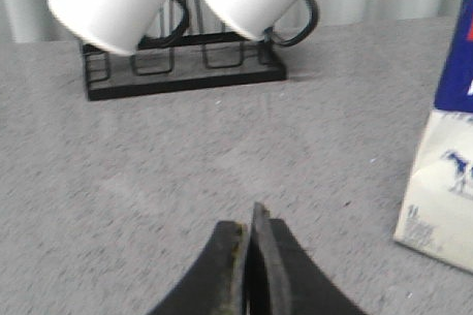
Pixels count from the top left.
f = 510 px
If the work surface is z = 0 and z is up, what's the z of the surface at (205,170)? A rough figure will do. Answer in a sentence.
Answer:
Its height is 0 cm.
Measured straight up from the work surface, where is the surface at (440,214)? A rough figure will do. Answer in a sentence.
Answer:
It's 4 cm up.
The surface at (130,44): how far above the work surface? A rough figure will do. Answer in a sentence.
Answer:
Its height is 7 cm.
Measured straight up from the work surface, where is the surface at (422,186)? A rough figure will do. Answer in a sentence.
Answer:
Its height is 6 cm.
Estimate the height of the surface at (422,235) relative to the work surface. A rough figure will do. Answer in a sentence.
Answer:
It's 2 cm up.
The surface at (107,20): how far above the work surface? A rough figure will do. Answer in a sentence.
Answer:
It's 10 cm up.
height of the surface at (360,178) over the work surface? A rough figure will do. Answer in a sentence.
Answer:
It's 0 cm up.
